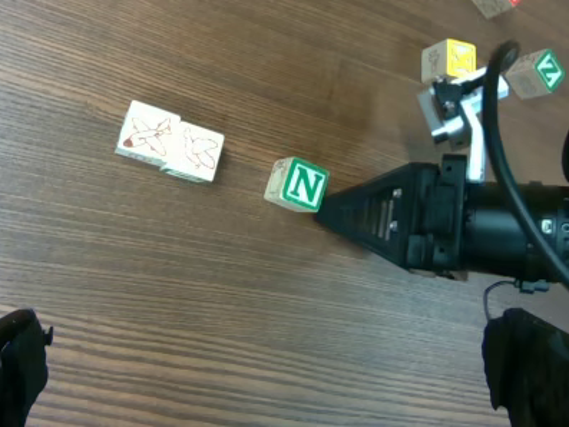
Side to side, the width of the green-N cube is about 4 cm.
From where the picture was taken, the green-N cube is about 31 cm away.
